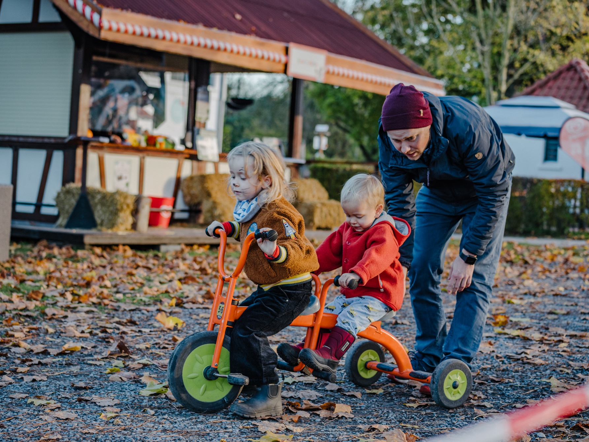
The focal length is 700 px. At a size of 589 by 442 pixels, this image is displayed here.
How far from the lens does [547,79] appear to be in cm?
2755

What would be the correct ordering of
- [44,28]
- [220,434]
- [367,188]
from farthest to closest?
[44,28] → [367,188] → [220,434]

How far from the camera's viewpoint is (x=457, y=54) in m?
27.5

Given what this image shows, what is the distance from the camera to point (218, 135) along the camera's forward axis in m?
17.3

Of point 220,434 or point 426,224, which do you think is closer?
point 220,434

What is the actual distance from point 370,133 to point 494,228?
99.2 ft

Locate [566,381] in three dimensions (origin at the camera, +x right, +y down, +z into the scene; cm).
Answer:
(165, 98, 424)

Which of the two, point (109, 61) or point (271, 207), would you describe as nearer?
point (271, 207)

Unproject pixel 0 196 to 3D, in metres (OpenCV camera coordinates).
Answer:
(-3.31, -0.28, 7.90)

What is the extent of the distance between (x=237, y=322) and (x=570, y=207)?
1416 cm

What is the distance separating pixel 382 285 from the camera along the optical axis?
377cm

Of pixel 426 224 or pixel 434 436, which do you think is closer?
pixel 434 436

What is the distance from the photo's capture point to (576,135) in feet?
48.9

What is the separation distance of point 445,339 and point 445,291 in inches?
166

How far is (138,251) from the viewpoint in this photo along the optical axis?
9723 millimetres

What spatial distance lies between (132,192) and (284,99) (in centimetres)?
3775

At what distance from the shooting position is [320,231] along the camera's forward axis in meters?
12.4

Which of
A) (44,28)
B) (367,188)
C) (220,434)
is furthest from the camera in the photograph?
(44,28)

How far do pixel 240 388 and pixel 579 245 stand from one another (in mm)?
11504

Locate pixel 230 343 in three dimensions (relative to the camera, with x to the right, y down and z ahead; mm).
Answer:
(-314, 598, 3406)

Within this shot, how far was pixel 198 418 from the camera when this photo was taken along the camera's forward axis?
3356 millimetres

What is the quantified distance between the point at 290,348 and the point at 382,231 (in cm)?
78

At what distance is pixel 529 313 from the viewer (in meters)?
6.67
